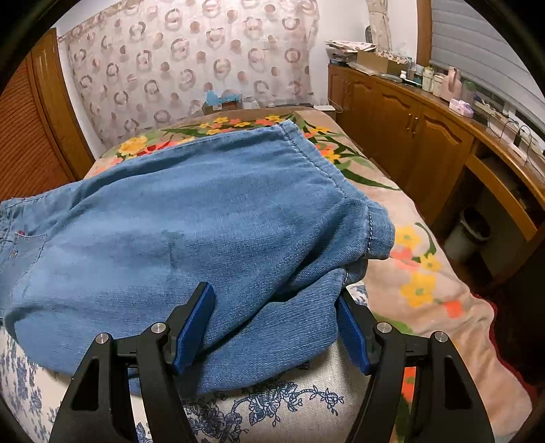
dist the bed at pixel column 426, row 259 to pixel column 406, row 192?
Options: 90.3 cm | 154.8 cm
90.3 cm
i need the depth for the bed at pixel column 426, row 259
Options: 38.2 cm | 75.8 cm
38.2 cm
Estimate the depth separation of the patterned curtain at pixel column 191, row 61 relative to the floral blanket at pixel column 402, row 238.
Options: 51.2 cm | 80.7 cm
80.7 cm
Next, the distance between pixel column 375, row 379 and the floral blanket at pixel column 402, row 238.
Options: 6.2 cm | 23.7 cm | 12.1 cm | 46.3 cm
46.3 cm
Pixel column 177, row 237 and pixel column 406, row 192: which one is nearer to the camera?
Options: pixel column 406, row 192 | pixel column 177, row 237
pixel column 177, row 237
